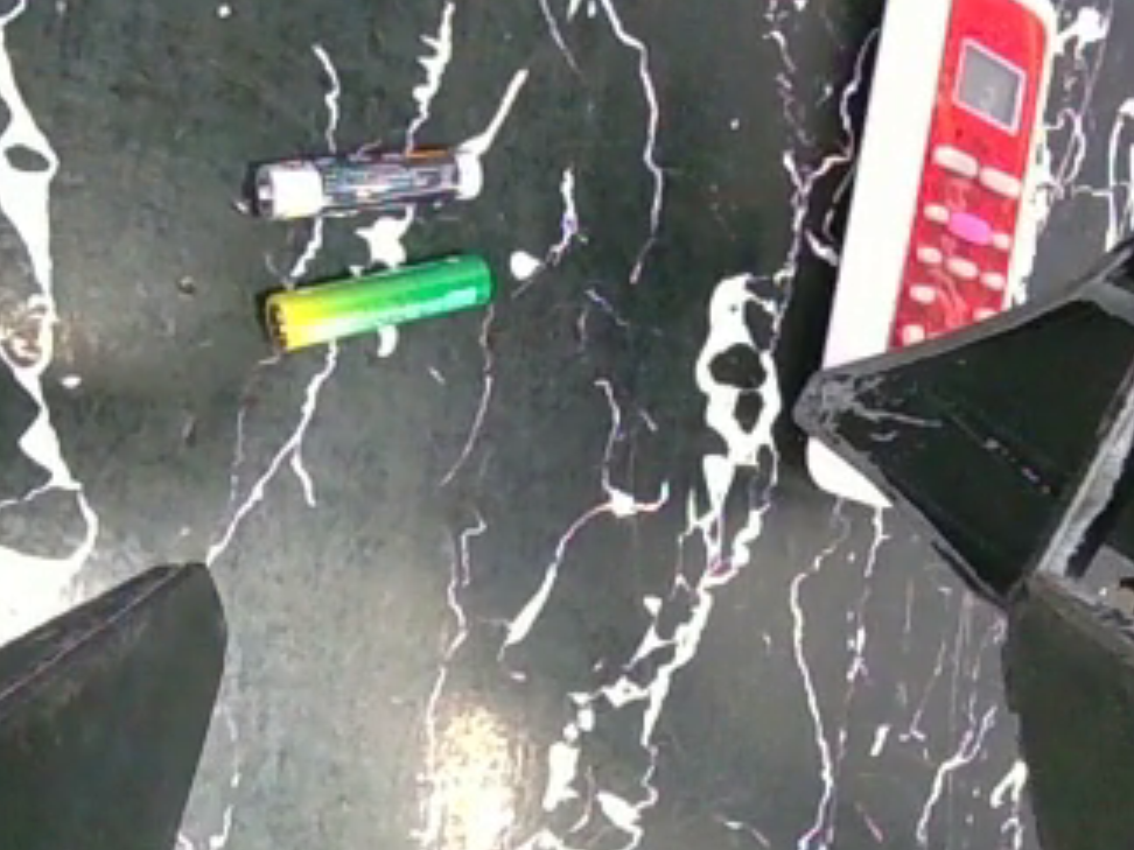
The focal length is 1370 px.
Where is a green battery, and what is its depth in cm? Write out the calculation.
Pixel: (330, 313)
Edge pixels: (267, 325), (492, 275)
Size in the image = √((492 - 267)² + (325 - 275)²) = 230 px
Real size ≈ 4.5 cm
Depth = focal length · real size / size in the image = 1370 · 4.5 / 230 = 26.8 cm
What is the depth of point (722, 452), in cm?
31.7
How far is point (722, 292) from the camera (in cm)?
31.2
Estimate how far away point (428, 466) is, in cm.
27.4
